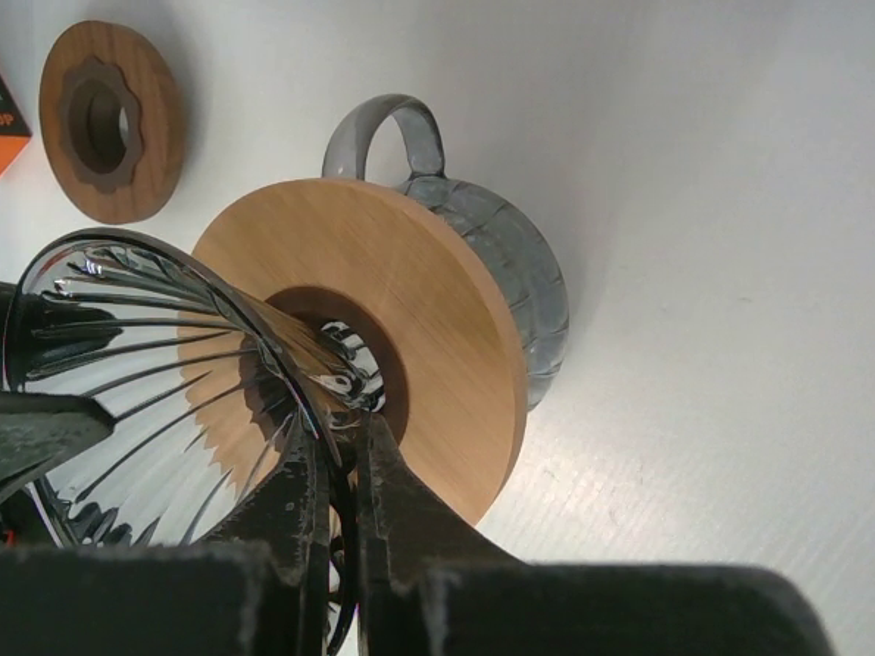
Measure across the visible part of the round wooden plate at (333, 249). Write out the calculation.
Physical size: about 9.7 cm
Opposite edges: (266, 187), (521, 437)
Size in pixels = sqrt((521 - 266)^2 + (437 - 187)^2) = 357 px
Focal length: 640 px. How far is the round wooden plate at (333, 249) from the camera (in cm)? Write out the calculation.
Distance from the camera = focal length * physical size / size in pixels = 640 * 9.7 / 357 = 17.4 cm
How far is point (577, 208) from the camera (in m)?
0.239
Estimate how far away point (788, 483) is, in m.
0.227
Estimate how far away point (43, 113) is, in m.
0.345
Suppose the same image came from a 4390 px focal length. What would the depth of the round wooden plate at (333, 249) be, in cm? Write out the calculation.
Distance from the camera = focal length * physical size / size in pixels = 4390 * 9.7 / 357 = 119.3 cm
